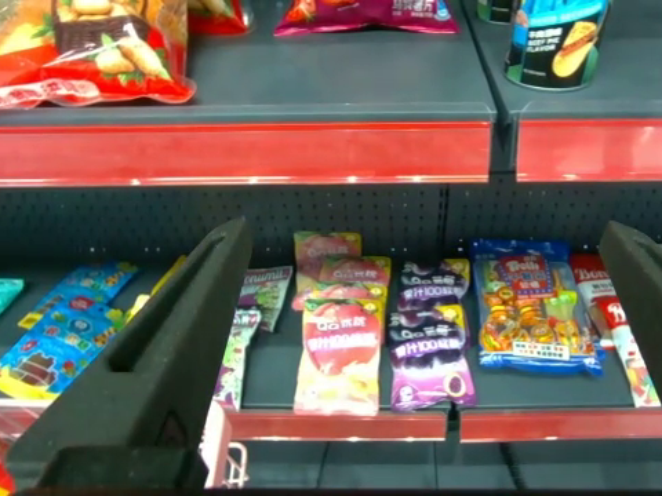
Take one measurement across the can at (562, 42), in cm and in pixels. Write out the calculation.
Actual span ≈ 6.0 cm
Edge pixels: (511, 33), (598, 49)
Span in the image = √((598 − 511)² + (49 − 33)²) = 88 px
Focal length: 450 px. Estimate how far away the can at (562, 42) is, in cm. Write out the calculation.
Depth = focal length × actual span / span in the image = 450 × 6.0 / 88 = 30.7 cm
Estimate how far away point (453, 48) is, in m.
0.38
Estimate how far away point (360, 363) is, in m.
0.61
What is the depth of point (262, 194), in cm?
69.8
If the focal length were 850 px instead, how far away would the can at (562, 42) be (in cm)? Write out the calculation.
Depth = focal length × actual span / span in the image = 850 × 6.0 / 88 = 58.0 cm
